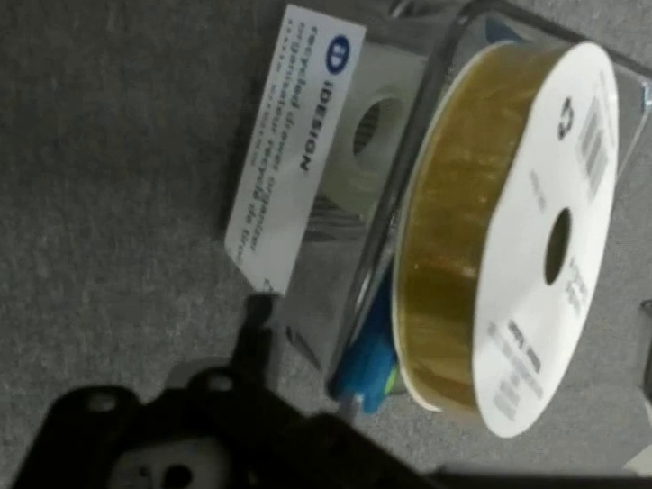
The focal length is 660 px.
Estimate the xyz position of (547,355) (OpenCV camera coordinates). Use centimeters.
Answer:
(5.8, 2.9, 17.3)

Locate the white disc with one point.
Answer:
(549, 266)

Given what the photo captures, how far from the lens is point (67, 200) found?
0.599ft

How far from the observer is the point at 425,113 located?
5.51 inches

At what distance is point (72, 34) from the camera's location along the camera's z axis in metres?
0.165

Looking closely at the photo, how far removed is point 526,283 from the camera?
15.0cm

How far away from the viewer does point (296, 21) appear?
0.187m

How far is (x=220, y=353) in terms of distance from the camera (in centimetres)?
24.2

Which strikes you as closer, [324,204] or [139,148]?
[324,204]

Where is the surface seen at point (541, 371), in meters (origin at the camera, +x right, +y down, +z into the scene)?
(0.057, 0.033, 0.172)

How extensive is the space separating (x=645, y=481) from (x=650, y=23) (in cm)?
28.9

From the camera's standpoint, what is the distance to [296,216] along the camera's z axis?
17.4 cm

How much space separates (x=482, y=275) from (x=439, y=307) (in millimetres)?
11

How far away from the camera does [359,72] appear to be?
0.523 feet

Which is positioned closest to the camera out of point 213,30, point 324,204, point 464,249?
point 464,249

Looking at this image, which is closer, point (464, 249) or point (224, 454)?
point (224, 454)

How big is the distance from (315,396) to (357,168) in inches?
6.17

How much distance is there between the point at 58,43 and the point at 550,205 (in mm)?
125
